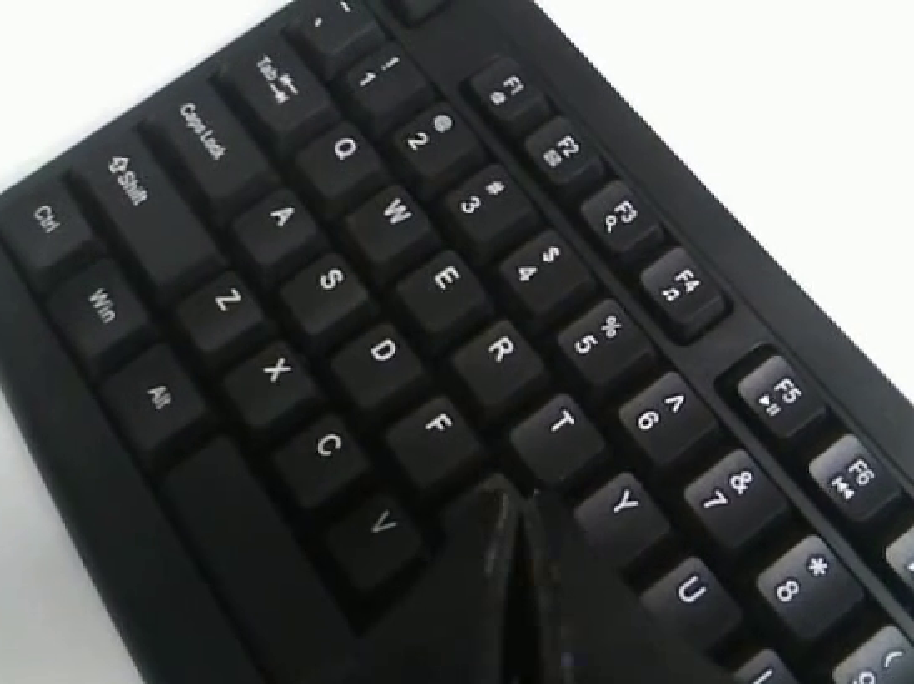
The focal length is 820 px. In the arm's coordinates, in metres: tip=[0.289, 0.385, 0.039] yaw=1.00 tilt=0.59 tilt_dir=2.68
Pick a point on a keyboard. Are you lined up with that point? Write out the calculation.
Keyboard: at (387, 267)
Where the gripper would land: (524, 589)
Gap right in the picture ≈ -0.029 m
Gap up in the picture ≈ 0.063 m
Picture right, in the arm's axes = (cos(yaw), sin(yaw)) = (cos(1.00), sin(1.00)) = (0.540, 0.841)
Picture up, in the arm's axes = (-sin(yaw), cos(yaw)) = (-0.841, 0.540)
Move = gap right · picture right + gap up · picture up = -0.029 · (0.540, 0.841) + 0.063 · (-0.841, 0.540) = (-0.069, 0.010) m
New position = tip + move = (0.289, 0.385) + (-0.069, 0.010) = (0.220, 0.395) m
Length of the move = √((-0.069)² + 0.010²) = 0.070 m
Lined up (within 0.02 m)? 0.070 ≥ 0.02, so no
